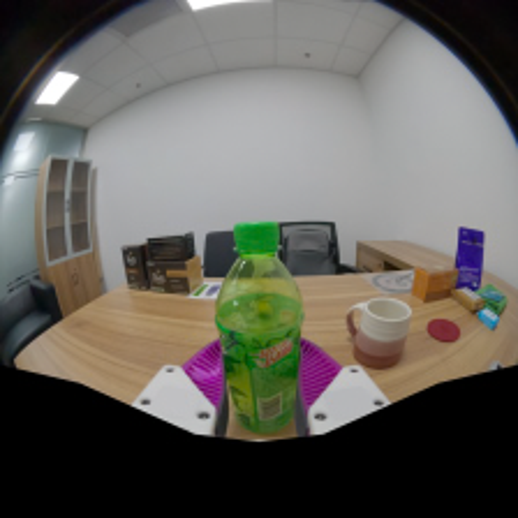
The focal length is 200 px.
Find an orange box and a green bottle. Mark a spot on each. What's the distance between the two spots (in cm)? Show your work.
Orange box: pixel (426, 287), depth ≈ 35.9 cm
Green bottle: pixel (260, 315), depth ≈ 9.6 cm
Offset in the image plane ≈ 40.8 cm
Depth offset = 35.9 − 9.6 = 26.3 cm
Straight-line distance = √(offset in the image plane² + depth offset²) = √(40.8² + 26.3²) = 48.5 cm
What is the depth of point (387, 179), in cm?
143.5
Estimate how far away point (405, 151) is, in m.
1.06
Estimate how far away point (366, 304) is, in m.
0.25
